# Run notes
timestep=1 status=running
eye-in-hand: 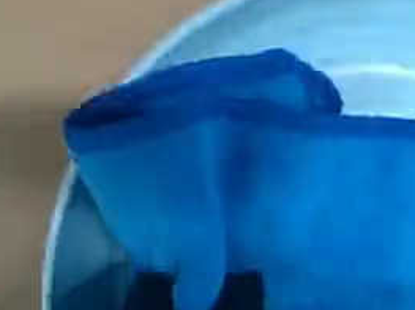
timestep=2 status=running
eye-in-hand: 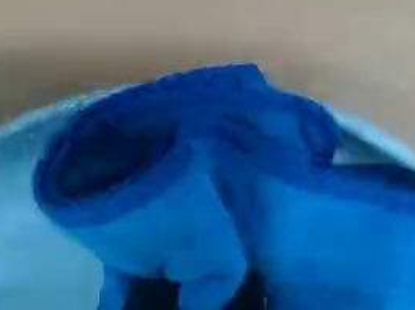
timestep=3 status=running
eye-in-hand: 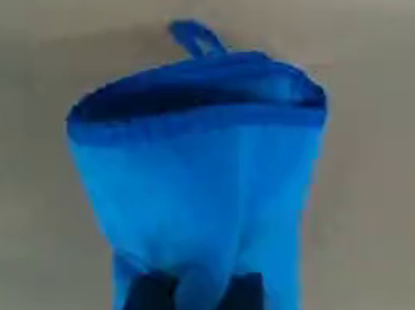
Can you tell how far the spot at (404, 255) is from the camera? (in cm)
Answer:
29.9 cm
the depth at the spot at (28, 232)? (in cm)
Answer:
30.3 cm
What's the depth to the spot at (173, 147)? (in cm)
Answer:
13.5 cm
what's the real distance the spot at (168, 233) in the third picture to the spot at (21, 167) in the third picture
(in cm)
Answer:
17.0 cm
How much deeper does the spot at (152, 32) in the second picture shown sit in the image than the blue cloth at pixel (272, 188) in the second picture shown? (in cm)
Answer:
5.1 cm
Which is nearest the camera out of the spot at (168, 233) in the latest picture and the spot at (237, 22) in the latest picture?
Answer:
the spot at (168, 233) in the latest picture
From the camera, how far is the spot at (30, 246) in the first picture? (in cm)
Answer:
20.6 cm
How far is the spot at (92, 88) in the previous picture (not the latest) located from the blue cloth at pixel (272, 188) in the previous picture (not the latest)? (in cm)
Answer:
7.7 cm
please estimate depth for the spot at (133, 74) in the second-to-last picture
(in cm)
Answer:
18.1 cm
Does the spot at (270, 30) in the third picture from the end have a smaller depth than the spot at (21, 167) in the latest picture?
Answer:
yep
